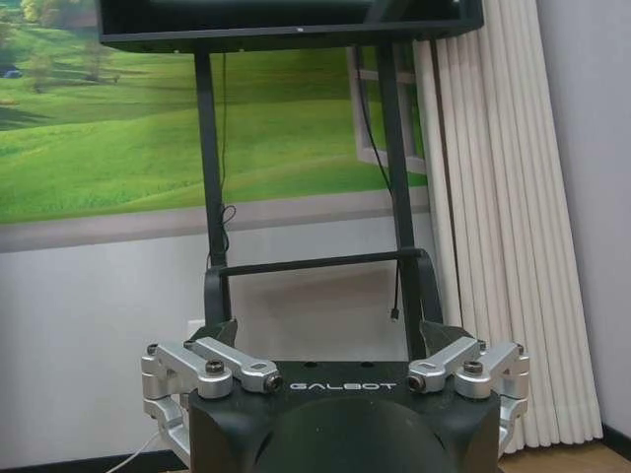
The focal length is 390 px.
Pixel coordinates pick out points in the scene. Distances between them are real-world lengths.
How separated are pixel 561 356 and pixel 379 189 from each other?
2.216ft

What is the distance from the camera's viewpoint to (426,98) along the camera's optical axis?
1075 mm

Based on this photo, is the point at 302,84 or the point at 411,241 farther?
the point at 302,84

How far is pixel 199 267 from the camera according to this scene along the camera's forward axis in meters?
1.147

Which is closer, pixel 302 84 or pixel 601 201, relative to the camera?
pixel 601 201

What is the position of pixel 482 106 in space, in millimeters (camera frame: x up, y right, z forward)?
(368, 475, 1061)

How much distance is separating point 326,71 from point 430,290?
730 millimetres

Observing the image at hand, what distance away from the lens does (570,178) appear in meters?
1.059

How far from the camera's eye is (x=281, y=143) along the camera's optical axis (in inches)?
46.03

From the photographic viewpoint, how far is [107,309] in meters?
1.131

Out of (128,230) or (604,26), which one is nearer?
(604,26)

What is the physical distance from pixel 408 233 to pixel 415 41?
0.553 m

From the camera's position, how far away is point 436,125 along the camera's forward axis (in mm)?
1064

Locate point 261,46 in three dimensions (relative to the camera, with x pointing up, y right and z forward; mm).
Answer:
(495, -126, 984)

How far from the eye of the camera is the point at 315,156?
1173mm

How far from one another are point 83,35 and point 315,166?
806 mm

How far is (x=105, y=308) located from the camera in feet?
3.711
